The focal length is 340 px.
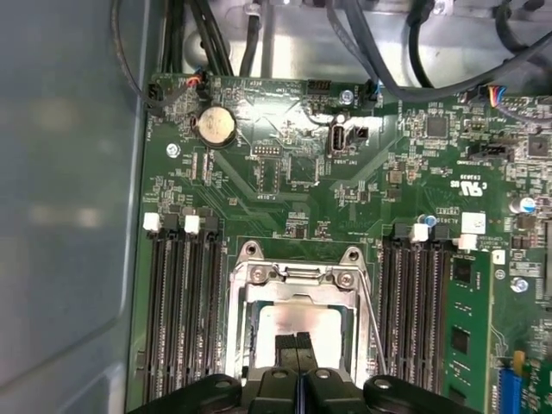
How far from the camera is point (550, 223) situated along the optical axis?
0.187 metres

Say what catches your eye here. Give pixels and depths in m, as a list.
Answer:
- cpu cover (291,277): 0.180 m

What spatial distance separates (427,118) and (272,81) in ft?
0.294

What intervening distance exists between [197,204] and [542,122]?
0.196 m

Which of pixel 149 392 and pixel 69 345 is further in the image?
pixel 149 392

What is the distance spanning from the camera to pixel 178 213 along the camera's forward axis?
18.7cm

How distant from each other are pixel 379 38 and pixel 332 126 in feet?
0.246

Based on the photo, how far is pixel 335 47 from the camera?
0.207 m

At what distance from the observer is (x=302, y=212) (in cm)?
18.8

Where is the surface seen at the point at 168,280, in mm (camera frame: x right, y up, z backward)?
(-57, -38, -184)

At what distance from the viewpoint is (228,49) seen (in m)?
0.209

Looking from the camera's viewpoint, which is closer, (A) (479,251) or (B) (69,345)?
(B) (69,345)

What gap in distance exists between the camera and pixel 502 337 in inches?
7.29

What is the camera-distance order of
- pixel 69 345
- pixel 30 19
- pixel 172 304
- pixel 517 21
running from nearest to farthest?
pixel 30 19, pixel 69 345, pixel 172 304, pixel 517 21

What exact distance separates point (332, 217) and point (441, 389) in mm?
106

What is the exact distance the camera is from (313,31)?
0.208 meters

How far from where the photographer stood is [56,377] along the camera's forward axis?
0.410 ft

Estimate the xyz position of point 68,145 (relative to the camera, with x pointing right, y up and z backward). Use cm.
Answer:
(-7.6, 2.4, -12.5)
